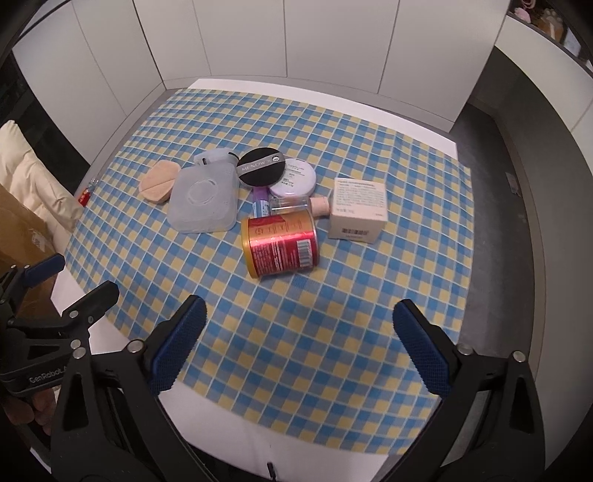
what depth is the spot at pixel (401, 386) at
Around 7.0 inches.

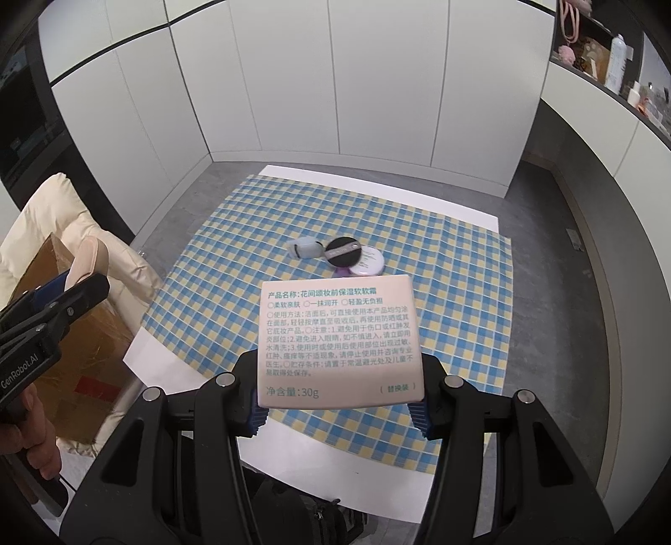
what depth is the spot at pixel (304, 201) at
Around 19.6 inches.

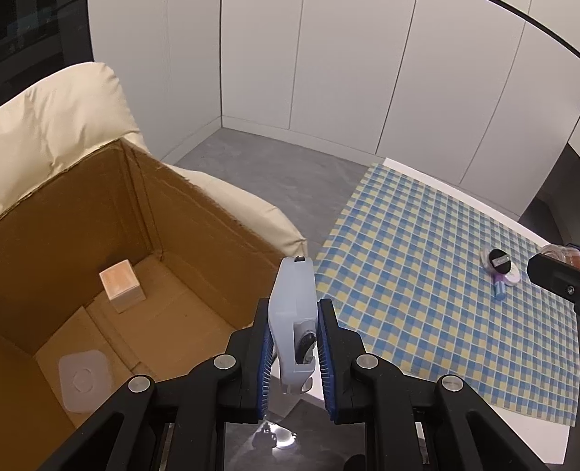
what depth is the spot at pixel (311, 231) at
Around 42.2 inches.

